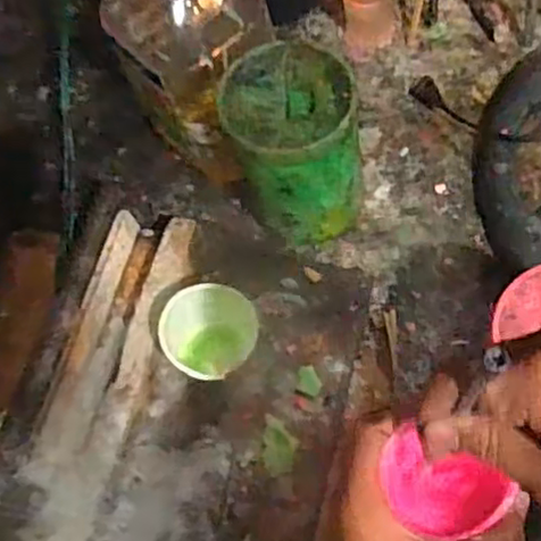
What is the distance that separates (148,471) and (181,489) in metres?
0.039

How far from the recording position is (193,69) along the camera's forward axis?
0.763 metres

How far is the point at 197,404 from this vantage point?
789 mm

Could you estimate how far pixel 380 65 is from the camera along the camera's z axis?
0.982 metres

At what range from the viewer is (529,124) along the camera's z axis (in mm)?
896

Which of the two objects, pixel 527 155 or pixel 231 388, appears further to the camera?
pixel 527 155

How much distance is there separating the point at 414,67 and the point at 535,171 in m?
0.215

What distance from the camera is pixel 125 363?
0.784 m

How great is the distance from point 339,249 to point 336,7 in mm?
340

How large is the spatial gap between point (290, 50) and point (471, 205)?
0.272 metres

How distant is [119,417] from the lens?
0.758m

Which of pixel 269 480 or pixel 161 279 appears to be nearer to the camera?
pixel 269 480

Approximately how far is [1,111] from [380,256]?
0.573 metres

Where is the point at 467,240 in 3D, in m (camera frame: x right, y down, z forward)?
(0.225, -0.035, 0.844)

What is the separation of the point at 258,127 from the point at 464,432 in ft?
1.544

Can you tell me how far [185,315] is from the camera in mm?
758

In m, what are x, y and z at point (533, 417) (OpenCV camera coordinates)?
(0.103, 0.058, 0.283)

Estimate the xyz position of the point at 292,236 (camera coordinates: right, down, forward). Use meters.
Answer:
(0.026, -0.037, 0.847)

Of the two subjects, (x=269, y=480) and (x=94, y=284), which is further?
(x=94, y=284)

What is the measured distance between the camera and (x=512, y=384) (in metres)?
0.291

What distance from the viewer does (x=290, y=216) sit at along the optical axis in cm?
80.8

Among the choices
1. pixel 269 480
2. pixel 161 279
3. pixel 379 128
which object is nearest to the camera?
pixel 269 480

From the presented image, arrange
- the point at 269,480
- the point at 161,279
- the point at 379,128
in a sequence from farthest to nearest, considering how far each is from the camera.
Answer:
the point at 379,128 > the point at 161,279 > the point at 269,480
